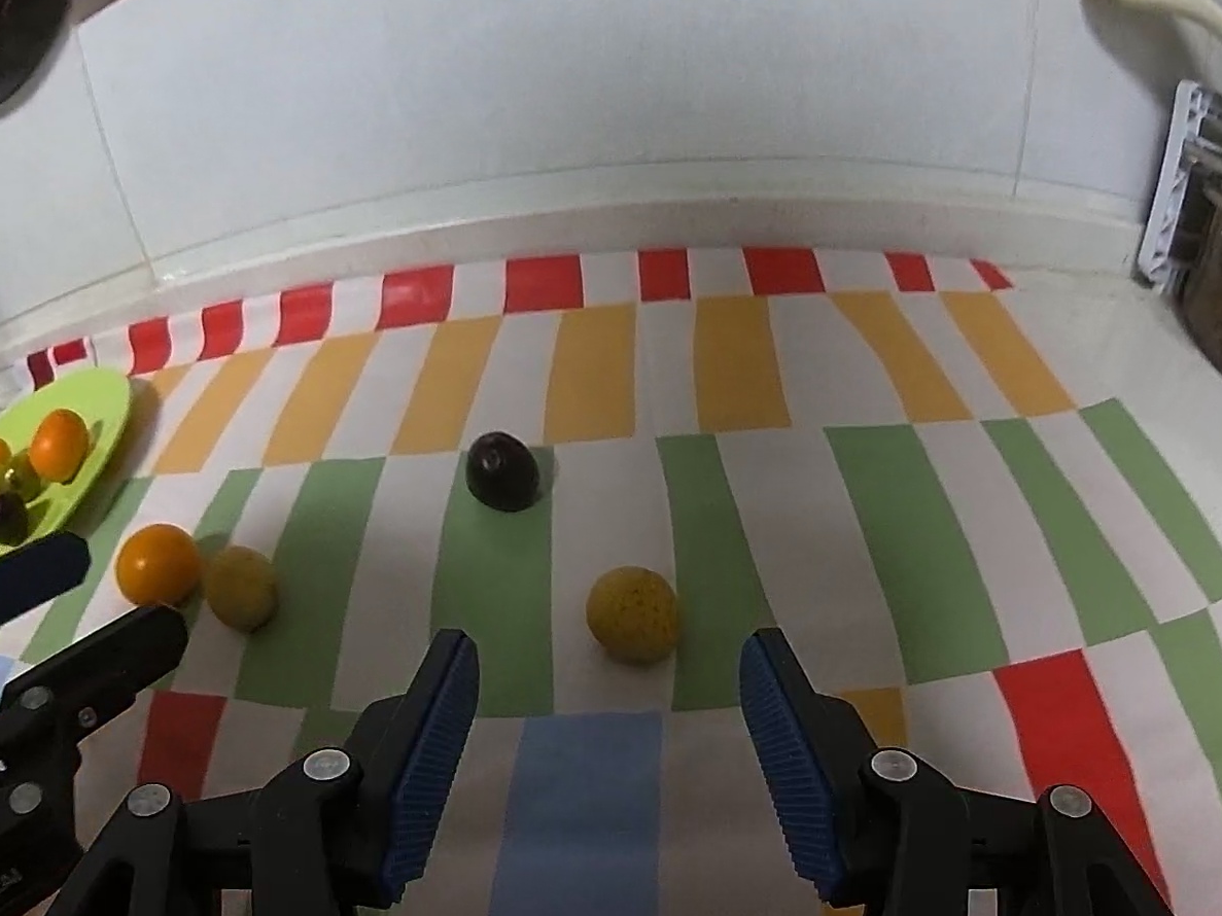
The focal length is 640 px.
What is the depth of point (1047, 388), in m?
0.250
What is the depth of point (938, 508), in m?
0.209
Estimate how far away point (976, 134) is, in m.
0.304
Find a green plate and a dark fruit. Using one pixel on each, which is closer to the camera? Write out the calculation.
Green plate: at (98, 393), depth ≈ 29.9 cm
Dark fruit: at (504, 477), depth ≈ 21.6 cm
Depths: 21.6 < 29.9
Closer: dark fruit
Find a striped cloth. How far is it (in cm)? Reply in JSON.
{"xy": [847, 454], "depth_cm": 23.3}
